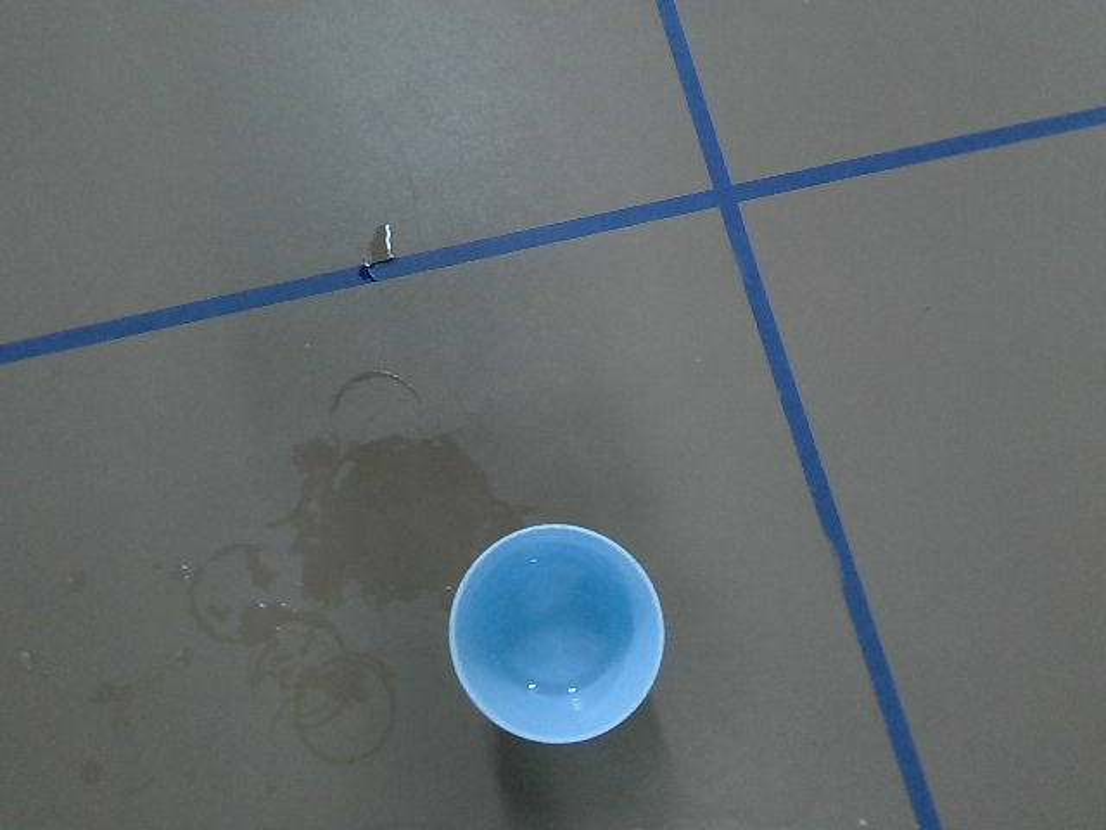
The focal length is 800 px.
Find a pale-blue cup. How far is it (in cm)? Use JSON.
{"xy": [555, 618], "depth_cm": 36.1}
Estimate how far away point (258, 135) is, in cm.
41.4
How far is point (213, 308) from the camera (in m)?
0.395
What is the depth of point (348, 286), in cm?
39.9
